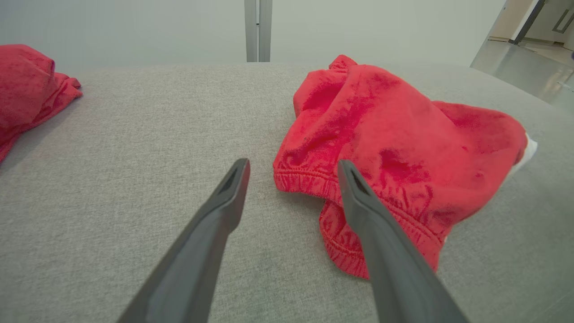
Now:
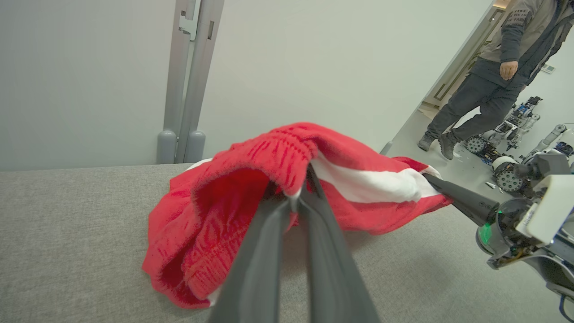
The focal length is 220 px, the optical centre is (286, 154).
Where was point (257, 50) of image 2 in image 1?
out of view
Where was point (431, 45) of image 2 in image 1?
out of view
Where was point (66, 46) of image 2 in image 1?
[184, 12]
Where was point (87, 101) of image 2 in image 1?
[199, 49]
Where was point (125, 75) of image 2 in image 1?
[218, 27]
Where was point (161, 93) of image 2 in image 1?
[241, 38]
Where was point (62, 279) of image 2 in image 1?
[205, 77]
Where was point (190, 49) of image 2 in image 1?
out of view
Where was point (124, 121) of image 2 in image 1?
[221, 63]
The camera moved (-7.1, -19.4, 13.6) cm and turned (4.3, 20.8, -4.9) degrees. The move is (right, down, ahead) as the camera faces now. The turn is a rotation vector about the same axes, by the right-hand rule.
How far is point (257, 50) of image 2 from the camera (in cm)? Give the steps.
Match in image 1: out of view, so can't triangulate
Depth by eye ≈ 49.7 cm
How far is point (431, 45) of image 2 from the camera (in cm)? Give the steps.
Match in image 1: out of view, so can't triangulate
Depth by eye ≈ 77.6 cm
